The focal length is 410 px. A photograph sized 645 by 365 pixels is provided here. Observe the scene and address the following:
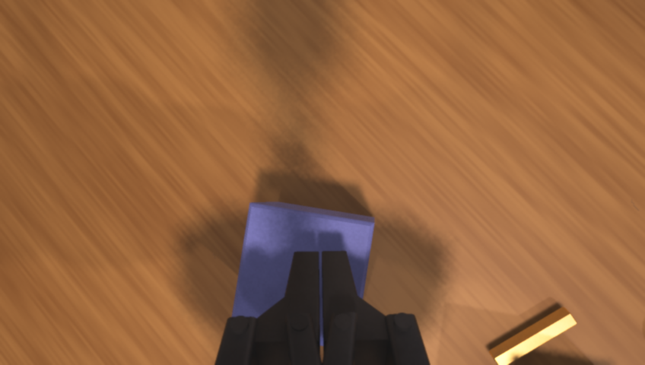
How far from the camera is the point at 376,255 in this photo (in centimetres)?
18.3

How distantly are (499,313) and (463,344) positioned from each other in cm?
2.0

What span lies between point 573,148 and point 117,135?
0.21 metres

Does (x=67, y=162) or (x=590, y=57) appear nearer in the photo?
(x=590, y=57)

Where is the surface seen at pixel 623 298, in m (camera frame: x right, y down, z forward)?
(0.125, 0.048, 0.170)

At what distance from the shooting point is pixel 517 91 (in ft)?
0.58

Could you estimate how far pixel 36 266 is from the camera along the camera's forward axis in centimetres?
20.4

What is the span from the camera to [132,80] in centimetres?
20.2

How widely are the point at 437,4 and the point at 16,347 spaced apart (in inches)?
10.31

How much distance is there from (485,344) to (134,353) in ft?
0.53

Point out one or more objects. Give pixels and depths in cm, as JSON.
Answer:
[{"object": "block", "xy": [288, 236], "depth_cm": 14.3}]

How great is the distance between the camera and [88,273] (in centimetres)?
20.0

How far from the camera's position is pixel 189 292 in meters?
0.19

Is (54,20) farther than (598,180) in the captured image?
Yes

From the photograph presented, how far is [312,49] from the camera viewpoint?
191mm

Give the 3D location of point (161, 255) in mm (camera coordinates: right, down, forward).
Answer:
(-77, 35, 196)

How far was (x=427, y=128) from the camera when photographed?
0.599 ft
